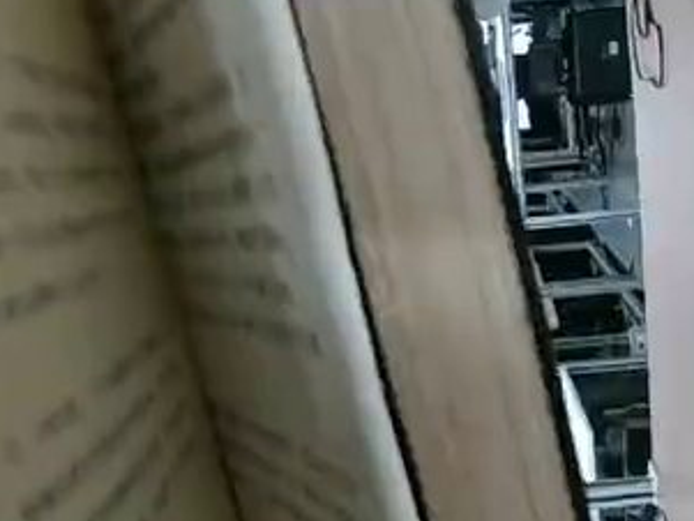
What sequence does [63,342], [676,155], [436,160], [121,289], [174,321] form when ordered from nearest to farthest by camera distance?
[436,160]
[63,342]
[121,289]
[174,321]
[676,155]

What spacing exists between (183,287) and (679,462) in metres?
1.355

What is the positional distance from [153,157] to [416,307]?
7.2cm

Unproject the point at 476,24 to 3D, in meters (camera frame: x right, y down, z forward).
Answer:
(0.013, -0.023, 0.087)

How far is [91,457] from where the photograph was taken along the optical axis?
108mm

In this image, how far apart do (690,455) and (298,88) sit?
132.9 cm

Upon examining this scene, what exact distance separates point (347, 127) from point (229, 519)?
0.330 feet

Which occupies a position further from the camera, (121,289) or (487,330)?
(121,289)

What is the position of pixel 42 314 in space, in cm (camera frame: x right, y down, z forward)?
(-3.4, 0.6, 10.4)

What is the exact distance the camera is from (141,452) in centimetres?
12.7

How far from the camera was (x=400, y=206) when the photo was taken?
0.087 metres

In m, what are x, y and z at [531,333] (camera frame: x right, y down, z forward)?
(0.019, 0.007, 0.089)

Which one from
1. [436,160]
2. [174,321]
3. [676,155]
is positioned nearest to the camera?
[436,160]

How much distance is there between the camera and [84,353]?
0.114 meters

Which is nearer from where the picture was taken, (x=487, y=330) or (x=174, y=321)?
(x=487, y=330)

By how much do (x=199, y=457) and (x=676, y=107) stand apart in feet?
3.780

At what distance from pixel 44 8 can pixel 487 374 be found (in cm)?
8.4

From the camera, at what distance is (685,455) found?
1309mm

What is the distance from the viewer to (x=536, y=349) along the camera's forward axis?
8.9 cm

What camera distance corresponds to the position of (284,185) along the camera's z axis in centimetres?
9.9

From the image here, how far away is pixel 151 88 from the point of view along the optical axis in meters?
0.137

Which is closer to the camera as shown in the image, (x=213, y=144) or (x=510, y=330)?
(x=510, y=330)

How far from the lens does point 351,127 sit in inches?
3.42
